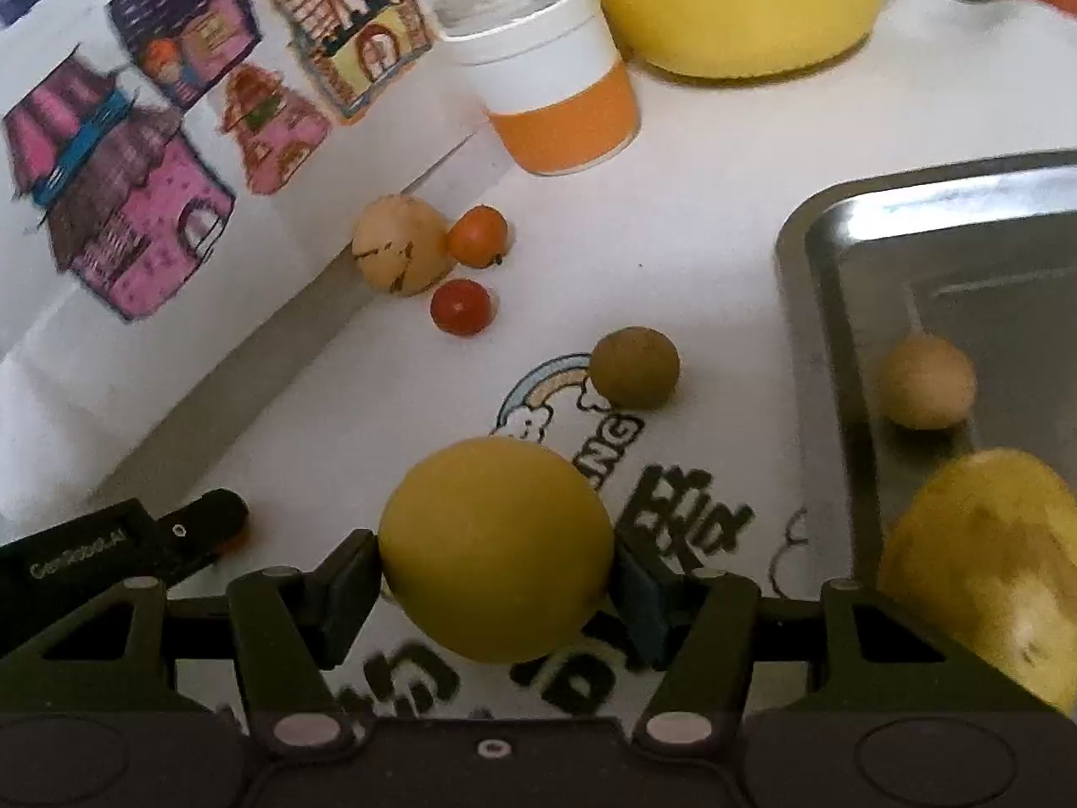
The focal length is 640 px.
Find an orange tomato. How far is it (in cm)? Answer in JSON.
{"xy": [479, 236], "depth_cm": 28.8}
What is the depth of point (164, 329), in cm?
25.2
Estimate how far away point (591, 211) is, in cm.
29.6
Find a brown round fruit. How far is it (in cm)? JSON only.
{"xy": [634, 367], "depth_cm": 19.5}
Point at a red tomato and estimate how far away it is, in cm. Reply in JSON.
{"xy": [460, 308], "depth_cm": 26.1}
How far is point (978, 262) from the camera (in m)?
0.175
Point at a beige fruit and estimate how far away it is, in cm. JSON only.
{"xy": [401, 244], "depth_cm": 28.2}
